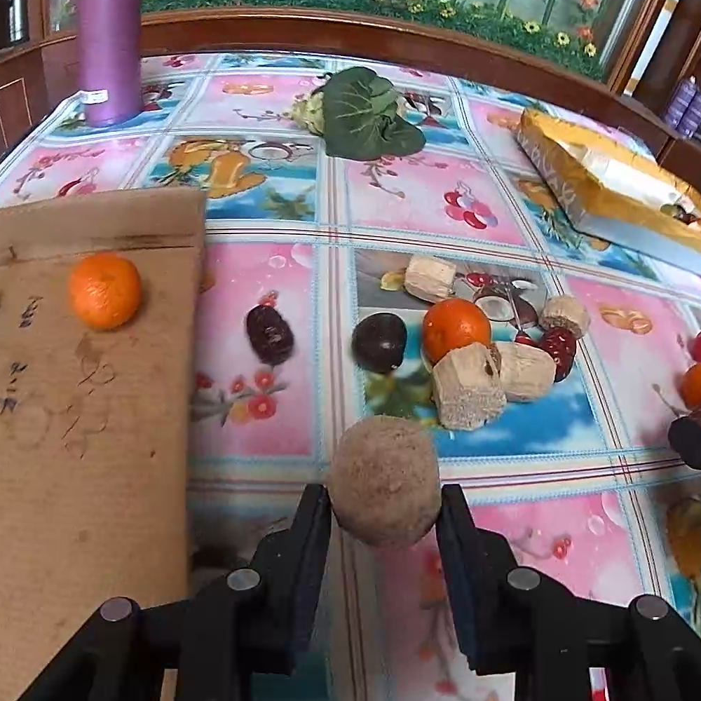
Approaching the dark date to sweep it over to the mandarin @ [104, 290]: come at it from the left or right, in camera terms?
right
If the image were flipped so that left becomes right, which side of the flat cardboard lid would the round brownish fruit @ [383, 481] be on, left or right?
left
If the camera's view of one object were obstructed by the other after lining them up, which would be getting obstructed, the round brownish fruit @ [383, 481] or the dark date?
the dark date
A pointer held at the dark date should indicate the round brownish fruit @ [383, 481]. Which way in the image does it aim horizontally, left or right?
right
